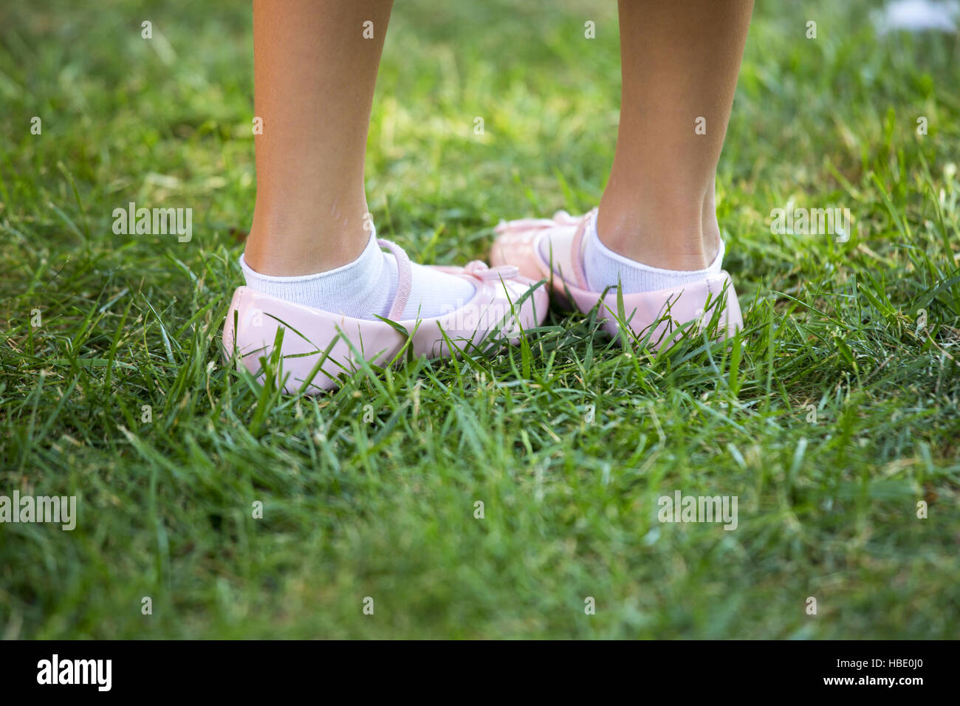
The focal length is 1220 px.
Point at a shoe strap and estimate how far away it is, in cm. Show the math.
Position in the image: (400, 278)
Edge pixels: (396, 243), (399, 319)
Apparent size = √((399 − 396)² + (319 − 243)²) = 76 px
Physical size ≈ 4.3 cm
Distance = focal length × physical size ÷ apparent size = 1220 × 4.3 ÷ 76 = 69.0 cm
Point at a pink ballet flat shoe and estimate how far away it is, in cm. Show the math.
Position in the image: (375, 341)
Edge pixels: (223, 347), (548, 300)
Apparent size = √((548 − 223)² + (347 − 300)²) = 328 px
Physical size ≈ 18.0 cm
Distance = focal length × physical size ÷ apparent size = 1220 × 18.0 ÷ 328 = 67.0 cm
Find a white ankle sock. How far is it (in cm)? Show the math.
Position in the image: (367, 287)
Edge pixels: (248, 281), (472, 291)
Apparent size = √((472 − 248)² + (291 − 281)²) = 224 px
Physical size ≈ 12.5 cm
Distance = focal length × physical size ÷ apparent size = 1220 × 12.5 ÷ 224 = 68.1 cm
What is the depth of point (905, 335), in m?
0.700
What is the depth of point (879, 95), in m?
1.030
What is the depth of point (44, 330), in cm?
73.7
